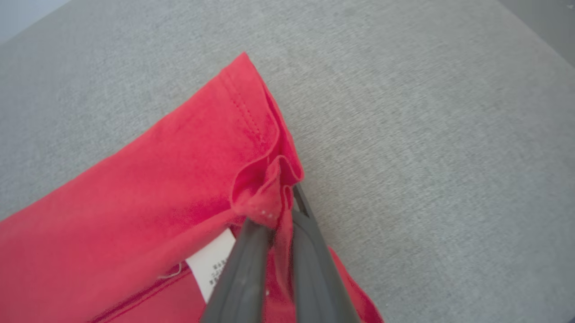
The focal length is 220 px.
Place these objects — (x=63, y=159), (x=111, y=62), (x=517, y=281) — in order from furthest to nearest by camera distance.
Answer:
1. (x=111, y=62)
2. (x=63, y=159)
3. (x=517, y=281)

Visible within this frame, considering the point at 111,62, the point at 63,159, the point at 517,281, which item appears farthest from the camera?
the point at 111,62

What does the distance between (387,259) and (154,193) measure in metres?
0.140

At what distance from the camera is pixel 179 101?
15.2cm

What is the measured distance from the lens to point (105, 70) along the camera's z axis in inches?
6.68

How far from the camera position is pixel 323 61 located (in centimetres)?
15.2

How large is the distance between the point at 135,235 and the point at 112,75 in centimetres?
13.2

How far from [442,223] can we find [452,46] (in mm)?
124

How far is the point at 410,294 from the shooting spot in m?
0.118

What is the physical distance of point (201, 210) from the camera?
0.403ft

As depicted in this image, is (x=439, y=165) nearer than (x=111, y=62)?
Yes

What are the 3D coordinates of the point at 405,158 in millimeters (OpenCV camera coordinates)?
(70, -12, 132)

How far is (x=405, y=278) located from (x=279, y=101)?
132mm

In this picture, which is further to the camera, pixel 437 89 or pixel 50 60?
pixel 50 60

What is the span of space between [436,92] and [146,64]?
0.691ft

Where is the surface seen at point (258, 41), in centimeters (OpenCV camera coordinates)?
(-2.4, -10.2, 16.2)

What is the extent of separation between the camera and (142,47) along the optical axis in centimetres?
17.2

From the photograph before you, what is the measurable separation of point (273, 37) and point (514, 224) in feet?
0.654

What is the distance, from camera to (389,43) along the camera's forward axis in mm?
153

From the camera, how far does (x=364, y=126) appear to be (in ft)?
0.451

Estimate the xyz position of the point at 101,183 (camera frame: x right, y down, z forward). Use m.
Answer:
(-0.120, 0.004, 0.135)

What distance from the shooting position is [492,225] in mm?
123
